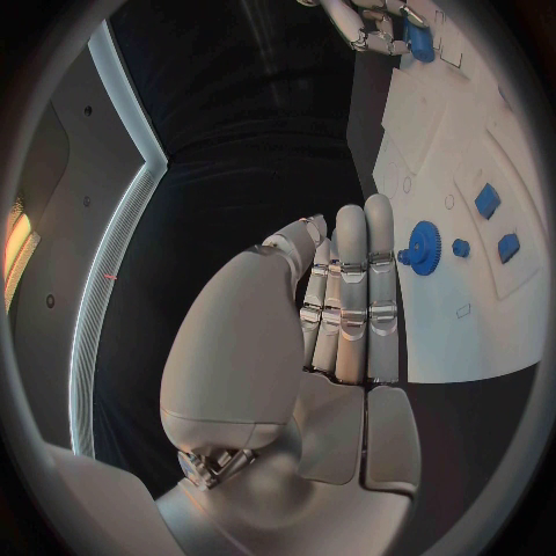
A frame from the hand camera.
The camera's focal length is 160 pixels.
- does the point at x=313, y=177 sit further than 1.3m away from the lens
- no
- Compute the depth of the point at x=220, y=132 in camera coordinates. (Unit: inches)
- 43.0in
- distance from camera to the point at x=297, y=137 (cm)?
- 99.9cm
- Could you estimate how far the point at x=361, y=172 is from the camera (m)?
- 0.424m
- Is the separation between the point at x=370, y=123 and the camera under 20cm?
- no
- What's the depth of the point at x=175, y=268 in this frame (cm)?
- 79.1cm
